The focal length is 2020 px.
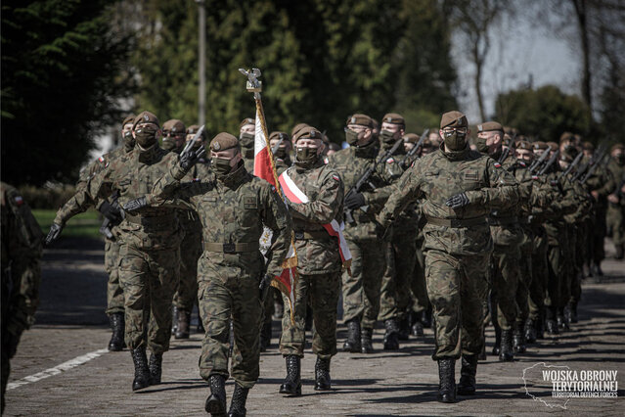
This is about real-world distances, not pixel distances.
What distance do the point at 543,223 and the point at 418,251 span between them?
2.26 m

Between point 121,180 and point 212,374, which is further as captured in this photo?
point 121,180

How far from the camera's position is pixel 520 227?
22.1 m

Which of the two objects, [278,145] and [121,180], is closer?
[121,180]

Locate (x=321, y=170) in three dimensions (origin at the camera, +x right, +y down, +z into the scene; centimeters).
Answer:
(8, -34, 1814)

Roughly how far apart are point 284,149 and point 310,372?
4.56m

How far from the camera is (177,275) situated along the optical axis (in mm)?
18922

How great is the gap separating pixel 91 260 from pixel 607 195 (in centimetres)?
1650

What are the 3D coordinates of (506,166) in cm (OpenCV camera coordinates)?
(212, -46, 2209)

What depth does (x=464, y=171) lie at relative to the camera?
56.2ft

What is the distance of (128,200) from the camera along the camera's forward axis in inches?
734

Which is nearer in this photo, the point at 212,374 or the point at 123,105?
the point at 212,374

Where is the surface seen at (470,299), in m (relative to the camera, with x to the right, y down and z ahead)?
(1.36, 0.78, 17.28)

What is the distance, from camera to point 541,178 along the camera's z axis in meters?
24.1

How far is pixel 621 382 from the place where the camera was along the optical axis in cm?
1839

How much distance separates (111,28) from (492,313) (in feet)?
101

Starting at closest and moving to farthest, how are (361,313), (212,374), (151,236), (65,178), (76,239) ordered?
(212,374) < (151,236) < (361,313) < (65,178) < (76,239)

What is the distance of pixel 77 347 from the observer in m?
23.1

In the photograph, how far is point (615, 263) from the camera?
48.4 meters

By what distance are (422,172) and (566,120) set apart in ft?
173

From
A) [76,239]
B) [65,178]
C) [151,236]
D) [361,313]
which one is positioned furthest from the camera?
[76,239]

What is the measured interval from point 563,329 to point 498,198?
1030cm

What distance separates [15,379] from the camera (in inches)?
738
